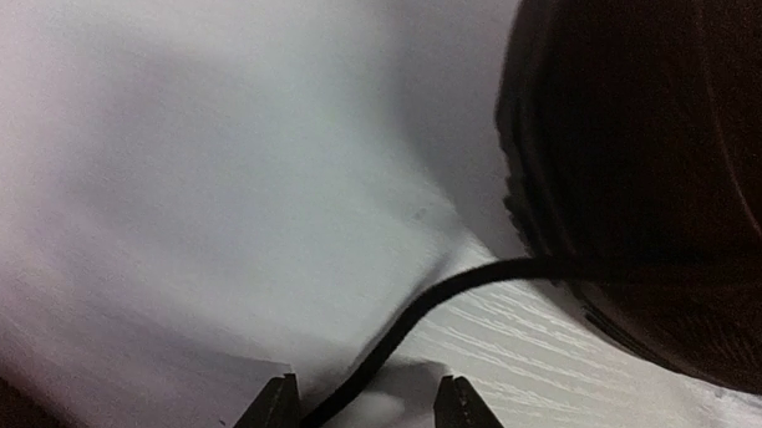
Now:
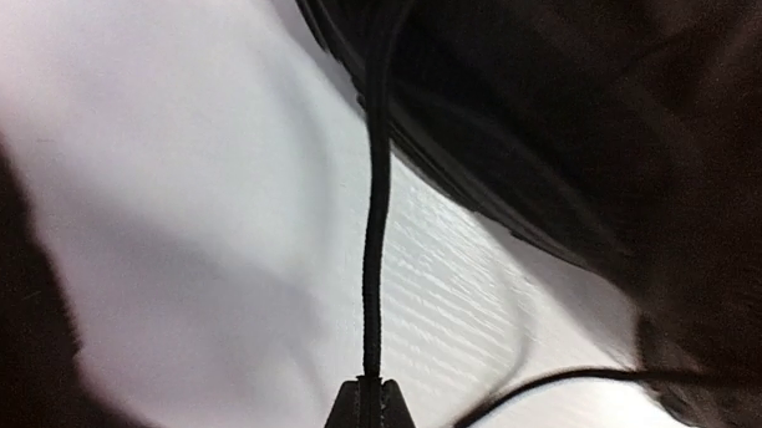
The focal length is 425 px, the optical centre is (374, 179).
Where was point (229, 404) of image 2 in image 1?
out of view
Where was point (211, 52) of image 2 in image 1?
[362, 295]
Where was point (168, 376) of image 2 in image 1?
out of view
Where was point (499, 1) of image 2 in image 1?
moved
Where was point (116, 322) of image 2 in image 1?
out of view
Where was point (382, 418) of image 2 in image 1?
on the gripper
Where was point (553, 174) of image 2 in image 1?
on the gripper
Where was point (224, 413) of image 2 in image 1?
out of view
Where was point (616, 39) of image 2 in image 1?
on the gripper
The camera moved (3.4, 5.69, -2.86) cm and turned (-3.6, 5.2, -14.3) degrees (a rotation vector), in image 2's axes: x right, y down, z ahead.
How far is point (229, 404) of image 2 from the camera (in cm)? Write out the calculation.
Same point in image 1: out of view, so can't triangulate
Depth by eye ≈ 13.4 cm
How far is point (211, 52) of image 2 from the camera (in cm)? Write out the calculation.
Same point in image 1: (362, 295)
Lens distortion: too large to triangulate
Depth by eye ≈ 12.1 cm
